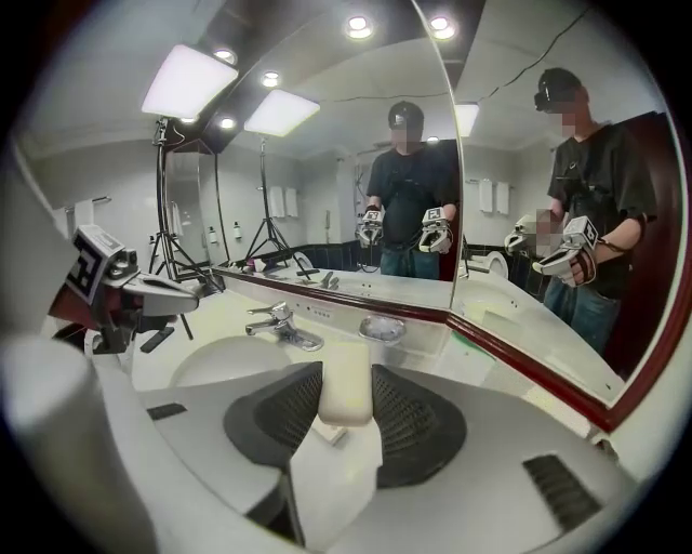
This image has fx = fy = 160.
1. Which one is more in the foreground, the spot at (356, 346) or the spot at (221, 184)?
I'd say the spot at (356, 346).
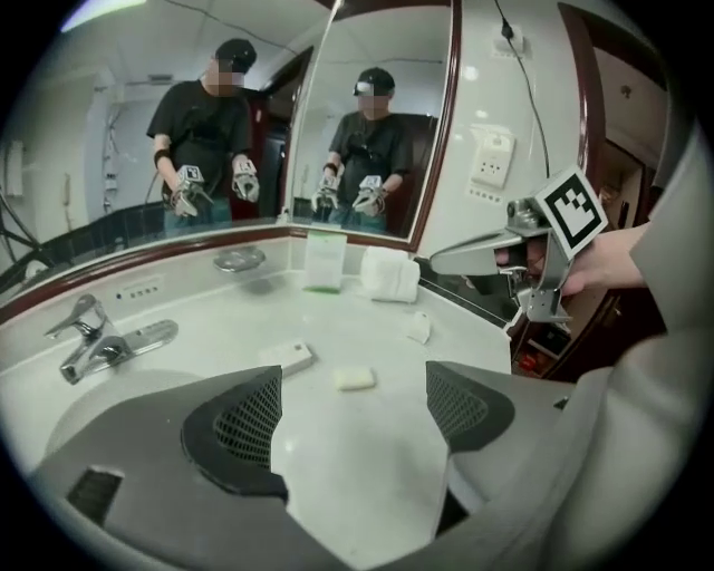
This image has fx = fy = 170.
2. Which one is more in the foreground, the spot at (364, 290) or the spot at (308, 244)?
I'd say the spot at (308, 244).
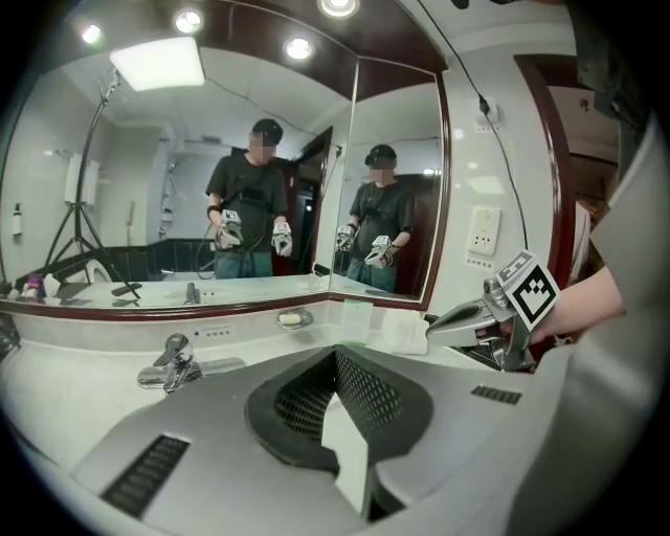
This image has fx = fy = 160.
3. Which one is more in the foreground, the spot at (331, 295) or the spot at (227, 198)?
I'd say the spot at (331, 295).
